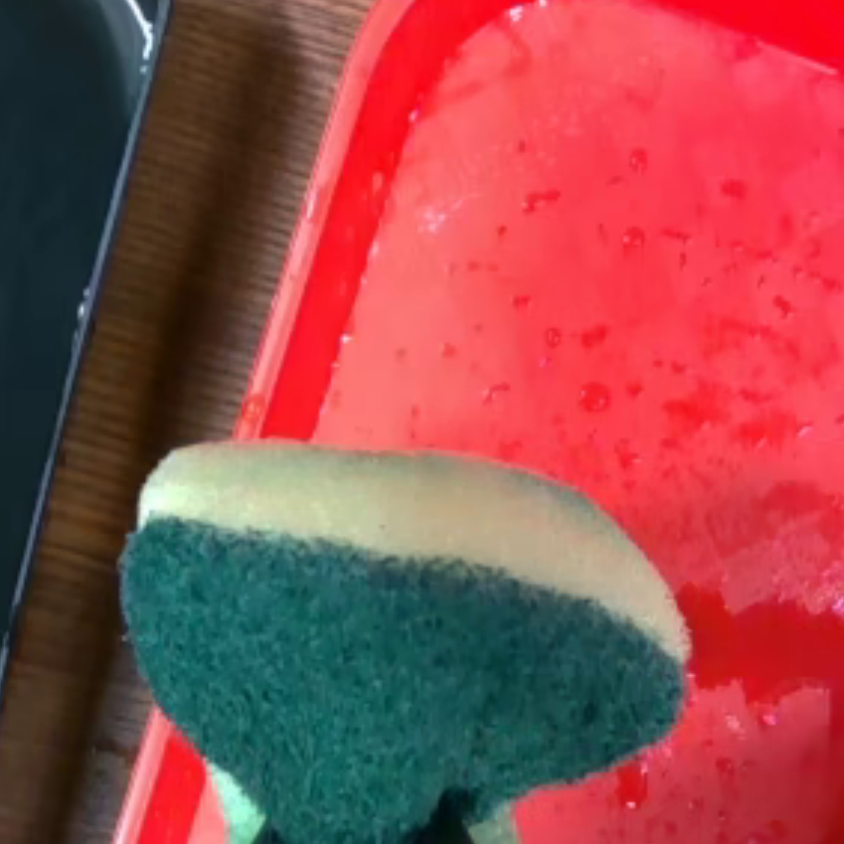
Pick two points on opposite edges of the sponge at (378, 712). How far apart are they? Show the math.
Actual size ≈ 4.5 cm
Edges: (215, 780), (666, 592)
Size in pixels = √((666 - 215)² + (780 - 592)²) = 489 px
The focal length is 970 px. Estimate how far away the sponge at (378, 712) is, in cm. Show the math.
Distance = focal length × actual size / size in pixels = 970 × 4.5 / 489 = 8.9 cm
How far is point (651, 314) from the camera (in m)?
0.179
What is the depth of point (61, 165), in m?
0.167
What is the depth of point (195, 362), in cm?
17.7
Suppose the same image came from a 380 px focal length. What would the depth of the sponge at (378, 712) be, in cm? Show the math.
Distance = focal length × actual size / size in pixels = 380 × 4.5 / 489 = 3.5 cm
